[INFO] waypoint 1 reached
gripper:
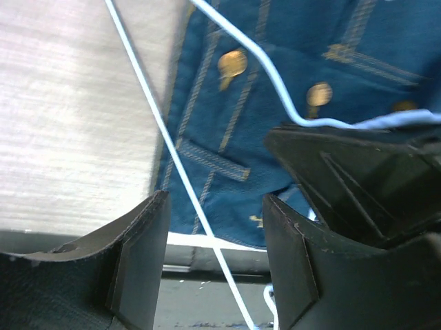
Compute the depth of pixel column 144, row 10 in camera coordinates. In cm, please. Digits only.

18.9

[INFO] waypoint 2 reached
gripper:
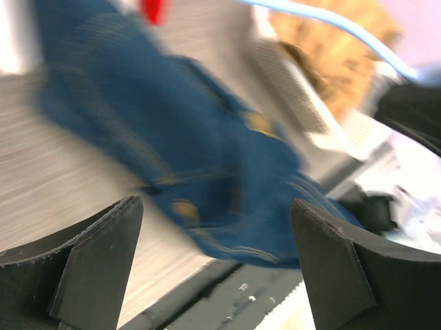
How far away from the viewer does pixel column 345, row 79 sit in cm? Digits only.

54.3

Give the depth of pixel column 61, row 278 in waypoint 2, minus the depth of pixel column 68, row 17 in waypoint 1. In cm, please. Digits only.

-11.1

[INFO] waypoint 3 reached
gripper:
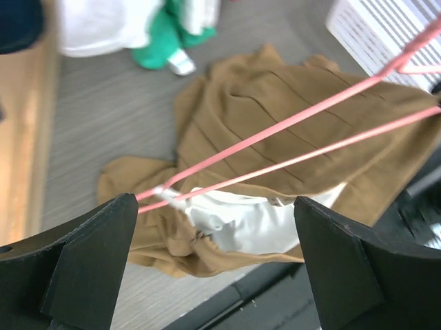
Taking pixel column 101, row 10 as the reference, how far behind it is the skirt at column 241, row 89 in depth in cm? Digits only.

21.5

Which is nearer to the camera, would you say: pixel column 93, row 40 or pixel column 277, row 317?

pixel column 93, row 40

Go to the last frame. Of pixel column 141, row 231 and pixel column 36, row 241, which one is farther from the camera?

pixel column 141, row 231

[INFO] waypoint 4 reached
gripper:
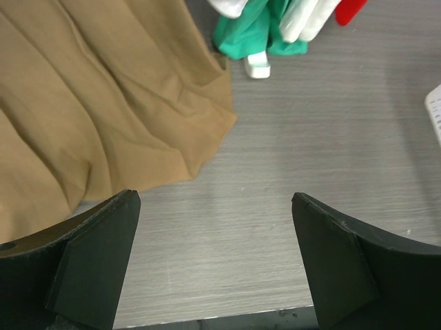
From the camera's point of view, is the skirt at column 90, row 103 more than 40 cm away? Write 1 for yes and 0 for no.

0

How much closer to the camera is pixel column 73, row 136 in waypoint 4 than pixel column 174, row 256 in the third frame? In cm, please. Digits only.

10.5

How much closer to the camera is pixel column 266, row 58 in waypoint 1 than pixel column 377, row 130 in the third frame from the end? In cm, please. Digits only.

35.8

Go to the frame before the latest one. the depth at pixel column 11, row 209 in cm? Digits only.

33.6

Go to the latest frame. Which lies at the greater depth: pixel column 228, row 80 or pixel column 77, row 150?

pixel column 228, row 80

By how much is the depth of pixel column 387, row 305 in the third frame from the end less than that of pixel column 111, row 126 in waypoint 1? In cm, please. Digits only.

14.8

